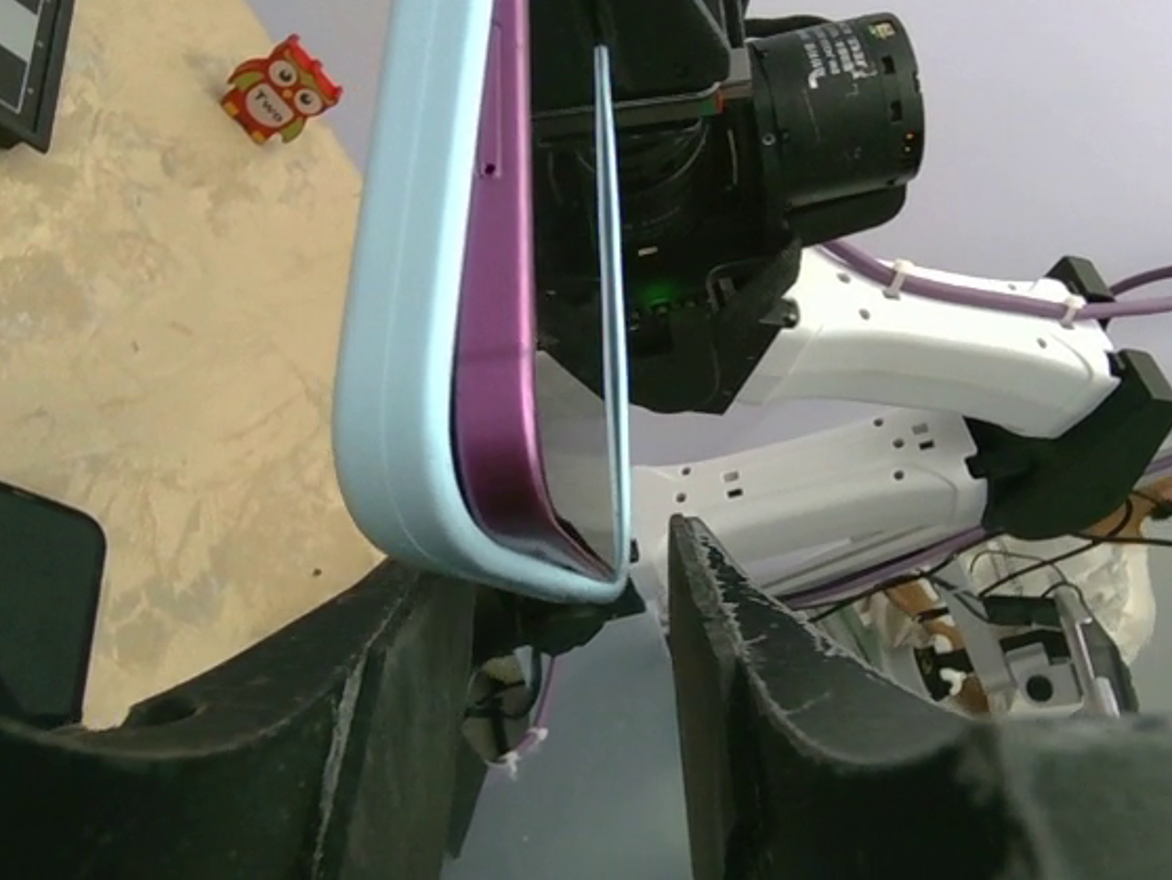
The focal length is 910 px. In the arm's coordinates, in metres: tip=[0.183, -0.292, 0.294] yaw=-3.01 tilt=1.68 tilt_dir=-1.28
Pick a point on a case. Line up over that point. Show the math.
Case: at (398, 292)
Going straight down, the gripper lands: left of the picture
Error right in the picture ≈ -0.063 m (measured parallel to the ground, though from here the point appears right of the landing spot)
Error up in the picture ≈ -0.035 m
Picture right, in the arm's axes = (cos(yaw), sin(yaw)) = (cos(-3.01), sin(-3.01)) = (-0.991, -0.131)
Picture up, in the arm's axes = (-sin(yaw), cos(yaw)) = (0.131, -0.991)
Move = error right × picture right + error up × picture up = -0.063 × (-0.991, -0.131) + (-0.035) × (0.131, -0.991) = (0.058, 0.043) m
Target = tip + move = (0.183, -0.292) + (0.058, 0.043) = (0.241, -0.249) m
Length of the move = √(0.058² + 0.043²) = 0.072 m
Lined up to begin with (within 0.02 m)? 0.072 ≥ 0.02, so no
